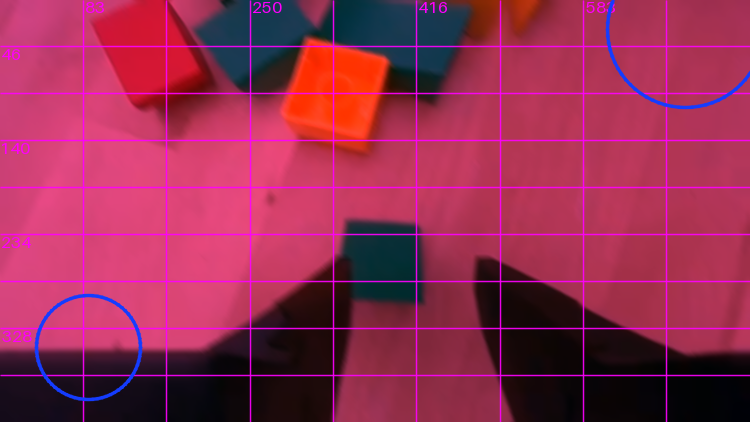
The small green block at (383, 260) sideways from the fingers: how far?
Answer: left by 0.8 centimetres
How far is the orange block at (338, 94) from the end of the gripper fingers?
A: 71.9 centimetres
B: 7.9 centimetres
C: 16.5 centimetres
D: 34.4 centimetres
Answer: B: 7.9 centimetres
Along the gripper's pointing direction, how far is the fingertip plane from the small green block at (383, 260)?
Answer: 2.3 centimetres
